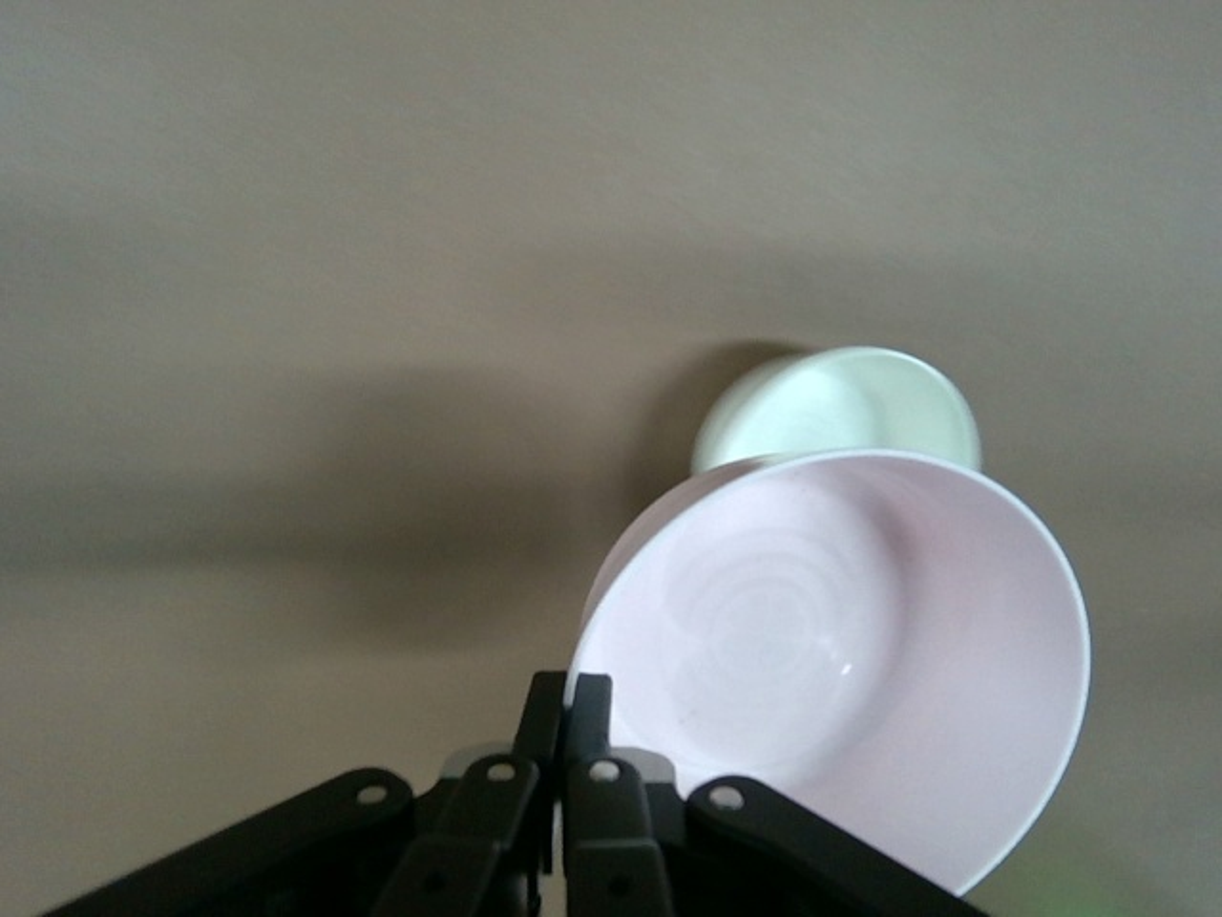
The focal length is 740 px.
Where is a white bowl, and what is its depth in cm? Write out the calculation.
Pixel: (835, 402)
Edges: (710, 410), (968, 407)
Span in pixels = sqrt((968 - 710)^2 + (410 - 407)^2) = 258 px
Actual span: about 11.1 cm
Distance = focal length * actual span / span in pixels = 740 * 11.1 / 258 = 31.8 cm
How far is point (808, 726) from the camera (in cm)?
19.9
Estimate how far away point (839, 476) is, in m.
0.181
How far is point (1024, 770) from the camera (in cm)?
16.7
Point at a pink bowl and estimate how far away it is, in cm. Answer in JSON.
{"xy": [841, 660], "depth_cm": 19.7}
